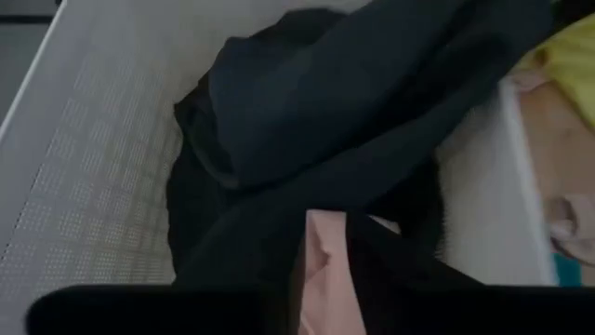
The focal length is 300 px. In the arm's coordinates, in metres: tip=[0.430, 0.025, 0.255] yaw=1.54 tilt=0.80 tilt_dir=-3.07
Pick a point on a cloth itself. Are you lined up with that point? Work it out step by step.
Cloth itself: pixel (331, 314)
Going straight down, the gripper lands at: (330, 262)
Gap right in the picture ≈ -0.001 m
Gap up in the picture ≈ -0.030 m
Picture right, in the arm's axes = (cos(yaw), sin(yaw)) = (cos(1.54), sin(1.54)) = (0.031, 1.000)
Picture up, in the arm's axes = (-sin(yaw), cos(yaw)) = (-1.000, 0.031)
Move = gap right × picture right + gap up × picture up = -0.001 × (0.031, 1.000) + (-0.030) × (-1.000, 0.031) = (0.030, -0.002) m
Target = tip + move = (0.430, 0.025) + (0.030, -0.002) = (0.460, 0.023) m
Distance to move = √(0.030² + (-0.002)²) = 0.030 m
Lined up (within 0.02 m)? 0.030 ≥ 0.02, so no
